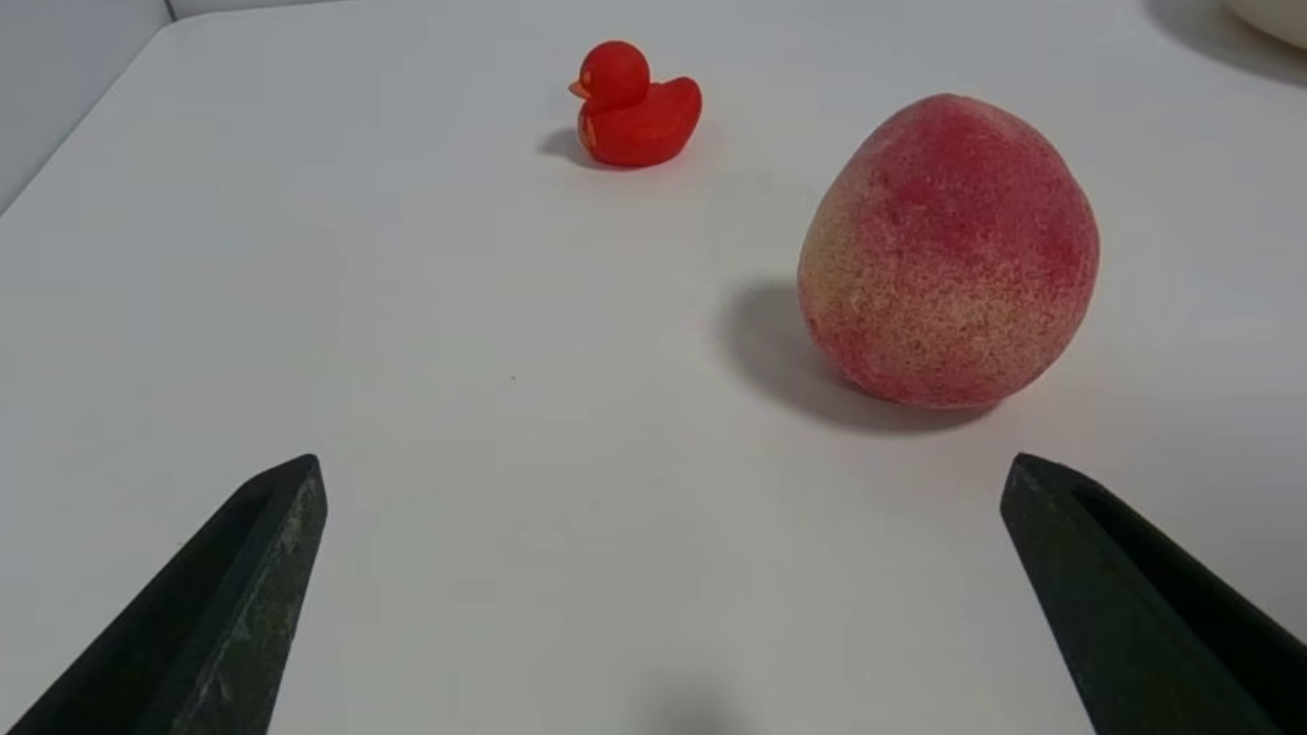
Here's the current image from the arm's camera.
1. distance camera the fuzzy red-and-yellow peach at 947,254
About 22.0 centimeters from the camera.
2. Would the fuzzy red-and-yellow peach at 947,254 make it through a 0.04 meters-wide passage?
Nope
